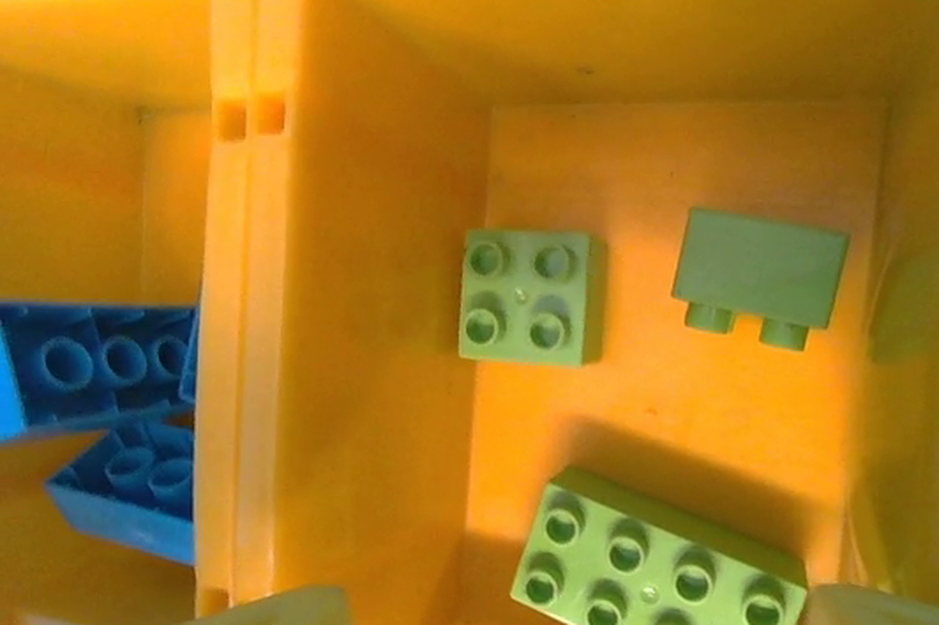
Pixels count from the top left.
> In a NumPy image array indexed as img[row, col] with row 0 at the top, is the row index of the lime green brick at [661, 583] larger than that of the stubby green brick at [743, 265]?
yes
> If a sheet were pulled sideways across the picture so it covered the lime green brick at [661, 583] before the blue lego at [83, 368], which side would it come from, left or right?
right
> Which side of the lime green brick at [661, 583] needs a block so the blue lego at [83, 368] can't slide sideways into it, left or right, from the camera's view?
left
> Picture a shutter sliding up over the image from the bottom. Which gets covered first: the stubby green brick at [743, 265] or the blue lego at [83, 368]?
the blue lego
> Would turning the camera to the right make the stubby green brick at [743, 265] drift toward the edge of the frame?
no
